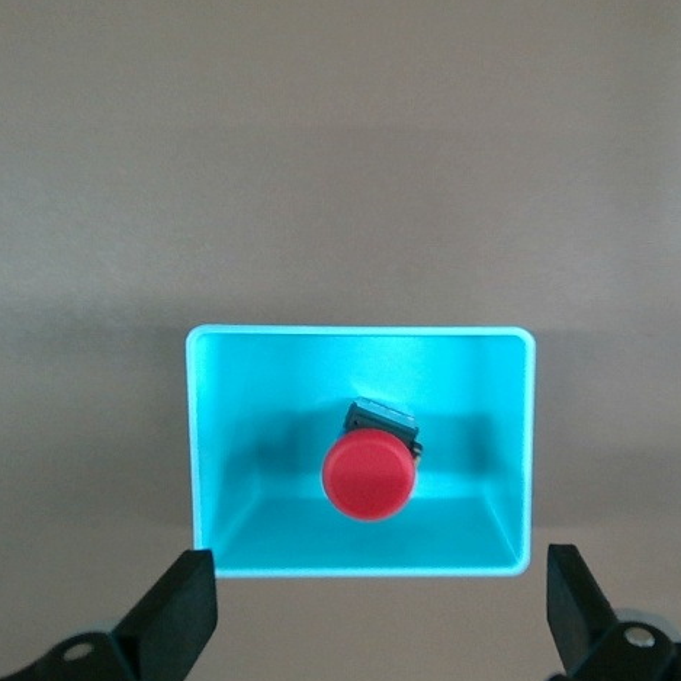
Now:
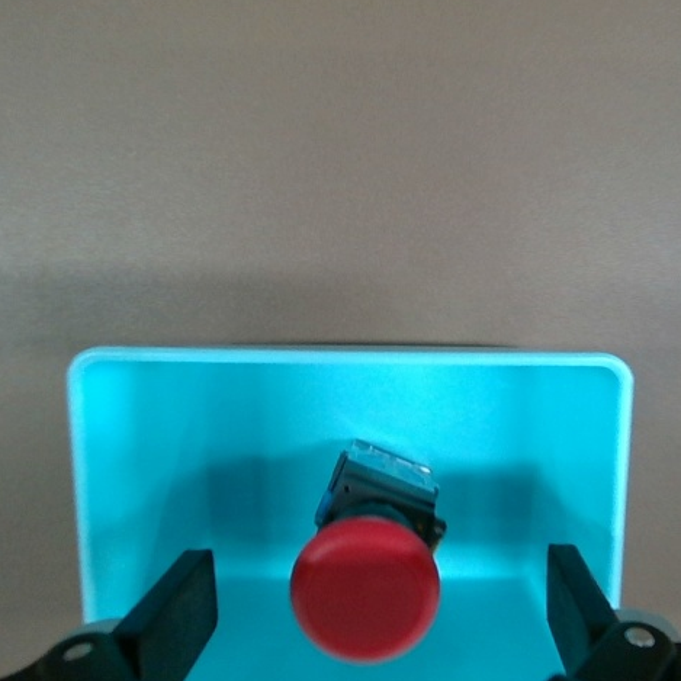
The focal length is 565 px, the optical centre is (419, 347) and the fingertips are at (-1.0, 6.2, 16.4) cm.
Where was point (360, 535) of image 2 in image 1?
[366, 439]
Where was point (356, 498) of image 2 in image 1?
[362, 426]
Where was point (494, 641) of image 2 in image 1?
[456, 530]
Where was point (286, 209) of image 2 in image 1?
[312, 236]
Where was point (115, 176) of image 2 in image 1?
[193, 214]
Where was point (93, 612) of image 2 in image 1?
[198, 498]
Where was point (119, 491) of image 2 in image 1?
[210, 421]
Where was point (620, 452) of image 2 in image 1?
[527, 396]
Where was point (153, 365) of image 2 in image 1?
[231, 337]
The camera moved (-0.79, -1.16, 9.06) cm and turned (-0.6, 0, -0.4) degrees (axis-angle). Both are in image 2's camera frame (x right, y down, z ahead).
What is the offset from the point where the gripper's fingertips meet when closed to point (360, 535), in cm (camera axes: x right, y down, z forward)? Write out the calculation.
Match in image 1: (366, 439)
Lens distortion: small
Without the rotation = (366, 439) rotated by (0.6, 0, 0.4) degrees = (365, 433)
Shift in y = 433 - 535 = -102 px
Pixels from centre = 433 - 347 = 86 px
Depth = (focal length * move down - pixels from centre * move ahead) / shift = (565 * (-1.16) - 86 * 9.06) / (-102) = (-655.4 - 779.16) / (-102) = -1434.56 / (-102) = 14.1 cm
Right of the camera = (x - centre x) * depth / focal length = (360 - 419) * 14.1 / 565 = -1.5 cm
Down from the camera = (y - centre y) * depth / focal length = (535 - 347) * 14.1 / 565 = 4.7 cm
Offset = (right, down, depth) - fingertips = (-1.5, 4.7, 14.1) - (-1.0, 6.2, 16.4) = (-0.5, -1.5, -2.3) cm
Between the fingers? maybe
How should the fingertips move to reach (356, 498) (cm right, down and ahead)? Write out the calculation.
Match in image 1: (362, 426)
Lens distortion: small
Without the rotation = (362, 426) rotated by (0.6, 0, 0.4) degrees = (362, 420)
Shift in y = 420 - 498 = -78 px
Pixels from centre = 420 - 347 = 73 px
Depth = (focal length * move down - pixels from centre * move ahead) / shift = (565 * (-1.16) - 73 * 9.06) / (-78) = (-655.4 - 661.38) / (-78) = -1316.78 / (-78) = 16.9 cm
Right of the camera = (x - centre x) * depth / focal length = (356 - 419) * 16.9 / 565 = -1.9 cm
Down from the camera = (y - centre y) * depth / focal length = (498 - 347) * 16.9 / 565 = 4.5 cm
Offset = (right, down, depth) - fingertips = (-1.9, 4.5, 16.9) - (-1.0, 6.2, 16.4) = (-0.9, -1.7, 0.5) cm
Between the fingers? maybe
